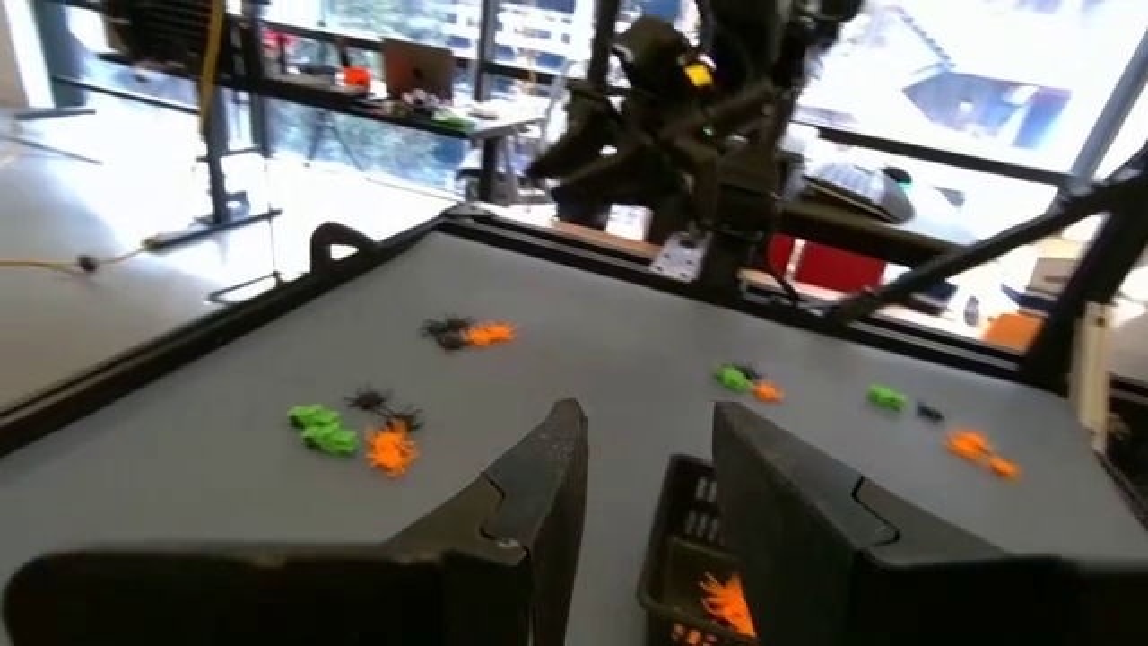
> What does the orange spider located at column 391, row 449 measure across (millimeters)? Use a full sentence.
From the image, the width of the orange spider located at column 391, row 449 is estimated at 31 mm.
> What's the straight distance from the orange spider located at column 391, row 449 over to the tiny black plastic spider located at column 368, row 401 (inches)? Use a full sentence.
The distance from the orange spider located at column 391, row 449 to the tiny black plastic spider located at column 368, row 401 is 2.4 in.
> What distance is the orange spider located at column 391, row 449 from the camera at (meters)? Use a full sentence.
The orange spider located at column 391, row 449 appears at a camera distance of 0.380 m.
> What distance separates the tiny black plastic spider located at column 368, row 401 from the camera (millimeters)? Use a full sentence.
The camera is separated from the tiny black plastic spider located at column 368, row 401 by 424 mm.
